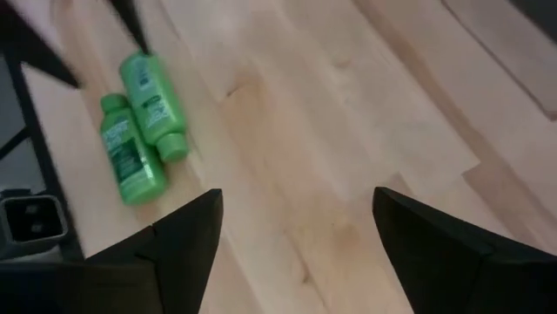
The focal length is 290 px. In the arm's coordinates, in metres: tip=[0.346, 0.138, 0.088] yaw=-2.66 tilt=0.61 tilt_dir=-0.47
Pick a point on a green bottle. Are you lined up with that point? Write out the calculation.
Green bottle: pixel (136, 162)
Spot straight below the gripper: (343, 198)
Offset right in the image ~ -0.156 m
Offset up in the image ~ 0.027 m
Image right, in the arm's axes = (cos(yaw), sin(yaw)) = (cos(-2.66), sin(-2.66)) = (-0.886, -0.463)
Image up, in the arm's axes = (-sin(yaw), cos(yaw)) = (0.463, -0.886)
Move = offset right * image right + offset up * image up = -0.156 * (-0.886, -0.463) + 0.027 * (0.463, -0.886) = (0.151, 0.048) m
Target = tip + move = (0.346, 0.138) + (0.151, 0.048) = (0.497, 0.186) m
Distance to move = sqrt(0.151**2 + 0.048**2) = 0.158 m
Lined up (within 0.02 m)? 0.158 >= 0.02, so no
